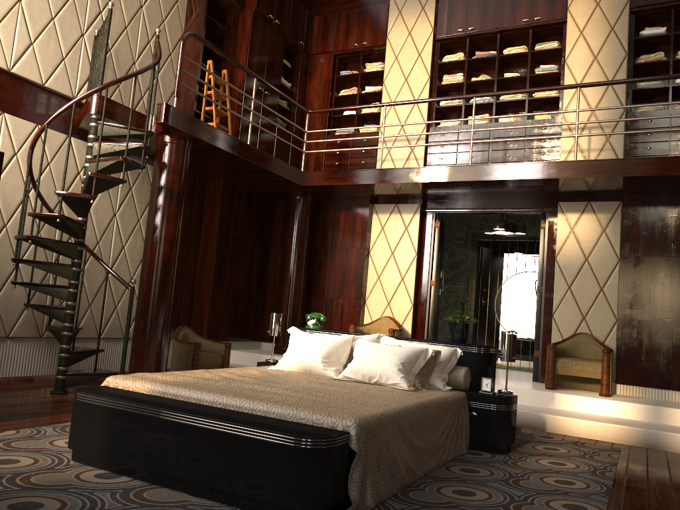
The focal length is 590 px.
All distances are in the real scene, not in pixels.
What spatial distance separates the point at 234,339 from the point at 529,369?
3.80m

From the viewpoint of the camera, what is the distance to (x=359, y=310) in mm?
6853

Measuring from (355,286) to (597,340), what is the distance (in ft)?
8.72

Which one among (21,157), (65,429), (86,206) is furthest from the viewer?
(21,157)

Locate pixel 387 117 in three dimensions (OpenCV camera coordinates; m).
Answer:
(0.57, -1.66, 7.12)

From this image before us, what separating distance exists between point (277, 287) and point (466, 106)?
3.15 m

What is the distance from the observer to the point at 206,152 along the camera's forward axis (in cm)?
556

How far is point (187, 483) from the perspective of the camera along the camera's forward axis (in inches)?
95.1

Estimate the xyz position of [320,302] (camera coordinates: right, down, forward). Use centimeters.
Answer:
(-24, 57, 710)

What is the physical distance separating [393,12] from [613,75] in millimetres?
2737

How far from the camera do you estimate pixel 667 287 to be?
544 cm

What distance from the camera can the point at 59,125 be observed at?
519 cm

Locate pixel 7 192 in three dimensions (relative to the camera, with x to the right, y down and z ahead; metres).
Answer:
(-2.65, -0.50, 4.69)

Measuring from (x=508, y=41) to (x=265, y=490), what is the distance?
6.21 m

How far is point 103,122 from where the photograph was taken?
438cm

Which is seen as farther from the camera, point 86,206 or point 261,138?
point 261,138

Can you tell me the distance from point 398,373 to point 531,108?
14.4ft

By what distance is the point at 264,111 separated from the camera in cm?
701

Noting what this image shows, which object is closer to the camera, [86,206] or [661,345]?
[86,206]

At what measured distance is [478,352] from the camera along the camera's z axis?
4.05 metres

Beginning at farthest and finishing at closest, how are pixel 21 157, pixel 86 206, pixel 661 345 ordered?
pixel 661 345 → pixel 21 157 → pixel 86 206

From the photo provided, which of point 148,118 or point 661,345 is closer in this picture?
point 148,118

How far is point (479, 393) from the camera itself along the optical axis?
12.4 ft
